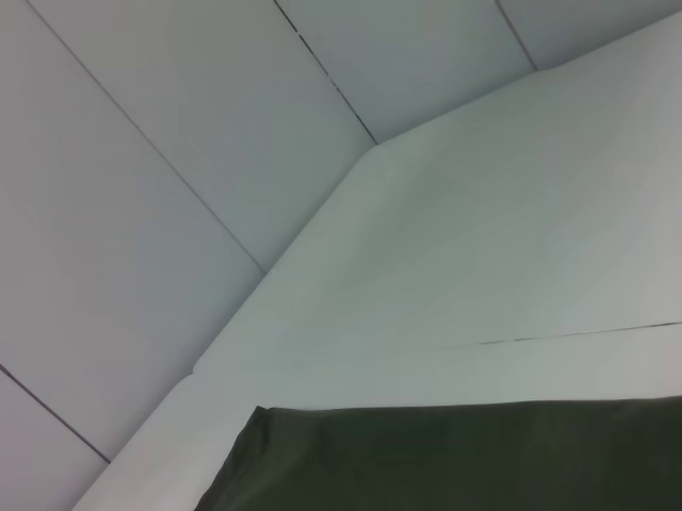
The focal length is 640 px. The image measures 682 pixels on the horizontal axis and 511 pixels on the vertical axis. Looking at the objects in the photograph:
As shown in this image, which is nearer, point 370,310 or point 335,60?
point 370,310

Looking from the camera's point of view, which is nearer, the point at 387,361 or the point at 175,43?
the point at 387,361

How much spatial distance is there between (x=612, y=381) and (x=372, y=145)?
0.904 metres

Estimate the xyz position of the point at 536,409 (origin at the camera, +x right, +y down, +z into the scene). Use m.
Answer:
(0.130, 0.104, 0.446)

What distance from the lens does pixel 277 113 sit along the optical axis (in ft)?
3.742

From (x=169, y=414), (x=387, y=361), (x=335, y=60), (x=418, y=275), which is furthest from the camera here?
(x=335, y=60)

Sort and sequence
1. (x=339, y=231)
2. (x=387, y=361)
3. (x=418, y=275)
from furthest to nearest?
(x=339, y=231) > (x=418, y=275) > (x=387, y=361)

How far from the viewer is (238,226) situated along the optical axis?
1075mm

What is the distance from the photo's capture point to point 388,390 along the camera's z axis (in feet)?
1.913

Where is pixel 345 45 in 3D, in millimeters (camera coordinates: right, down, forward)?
(-2, -372, 1133)

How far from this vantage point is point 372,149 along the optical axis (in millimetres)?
1257

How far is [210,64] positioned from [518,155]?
0.543 metres

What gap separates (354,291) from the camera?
799 millimetres

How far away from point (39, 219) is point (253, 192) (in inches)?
13.44

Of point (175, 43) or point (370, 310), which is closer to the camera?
point (370, 310)

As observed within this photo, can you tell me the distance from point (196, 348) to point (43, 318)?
0.745ft

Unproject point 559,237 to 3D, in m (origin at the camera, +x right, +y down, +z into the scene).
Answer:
(0.196, -0.019, 0.597)

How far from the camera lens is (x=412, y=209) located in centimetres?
88.5

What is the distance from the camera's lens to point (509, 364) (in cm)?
50.3

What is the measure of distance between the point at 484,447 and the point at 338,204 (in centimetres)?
72.2

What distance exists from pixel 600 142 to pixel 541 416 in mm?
368

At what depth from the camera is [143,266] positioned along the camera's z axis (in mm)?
966

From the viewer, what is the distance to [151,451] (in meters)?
0.828
